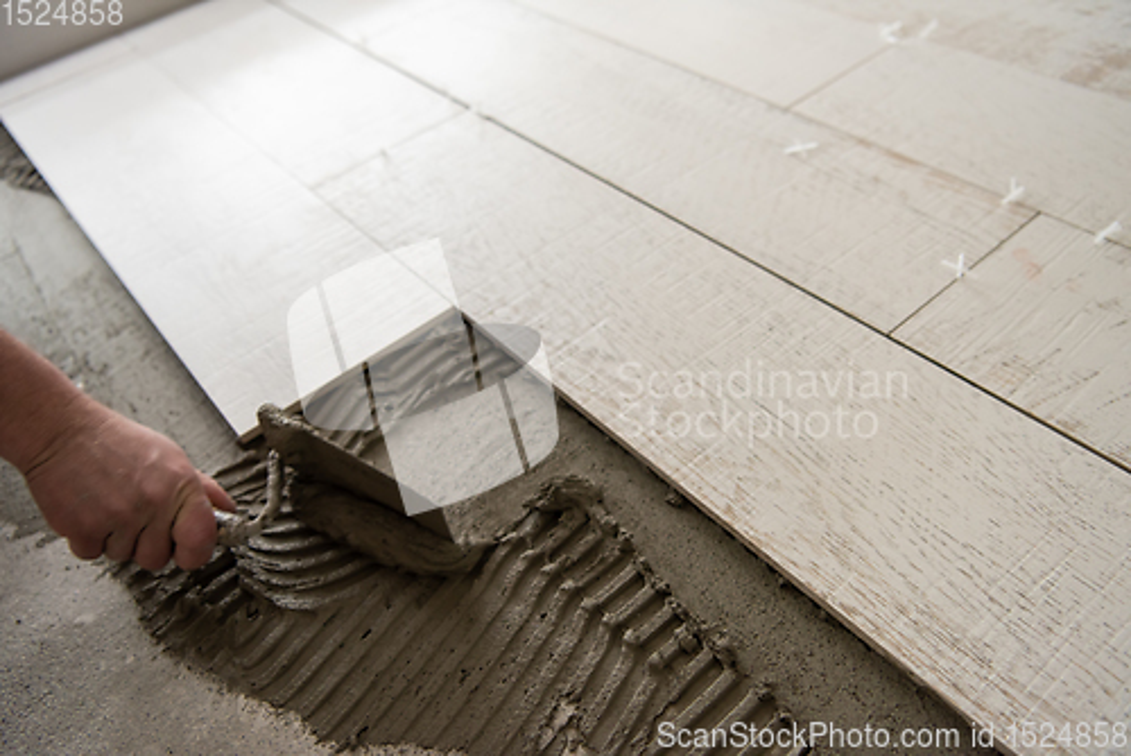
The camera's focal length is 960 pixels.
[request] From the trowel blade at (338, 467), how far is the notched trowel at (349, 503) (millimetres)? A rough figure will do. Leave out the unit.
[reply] 45
